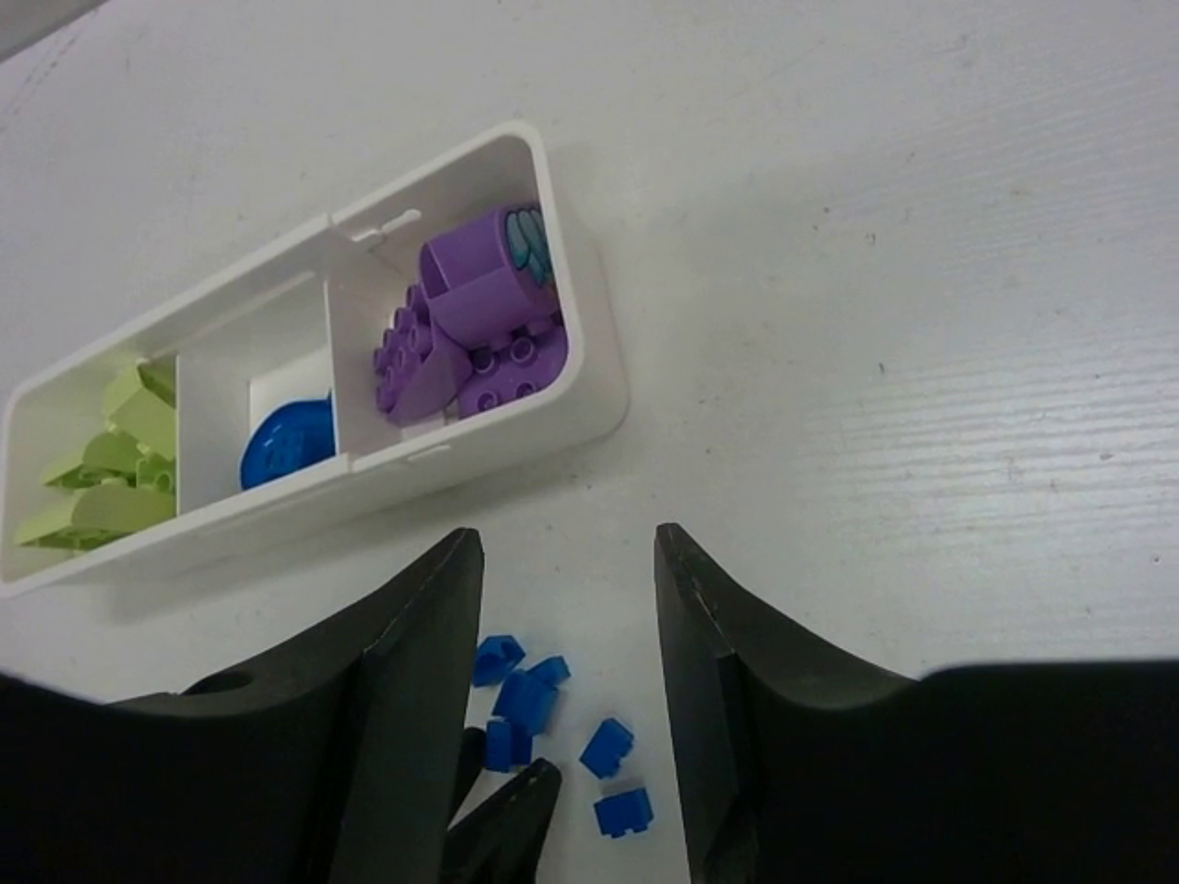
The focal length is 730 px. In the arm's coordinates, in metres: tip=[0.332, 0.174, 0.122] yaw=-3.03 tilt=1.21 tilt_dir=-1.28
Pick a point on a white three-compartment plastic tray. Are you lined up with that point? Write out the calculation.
White three-compartment plastic tray: pixel (594, 378)
Spot straight below the gripper: (705, 583)
Error right in the picture: about -0.013 m
Error up in the picture: about 0.053 m
Picture right, in the arm's axes = (cos(yaw), sin(yaw)) = (cos(-3.03), sin(-3.03)) = (-0.994, -0.111)
Picture up, in the arm's axes = (-sin(yaw), cos(yaw)) = (0.111, -0.994)
Move = error right * picture right + error up * picture up = -0.013 * (-0.994, -0.111) + 0.053 * (0.111, -0.994) = (0.019, -0.051) m
New position = tip + move = (0.332, 0.174) + (0.019, -0.051) = (0.351, 0.123) m
Length of the move = sqrt(0.019^2 + (-0.051)^2) = 0.054 m
Lined up (within 0.02 m)? 0.054 >= 0.02, so no
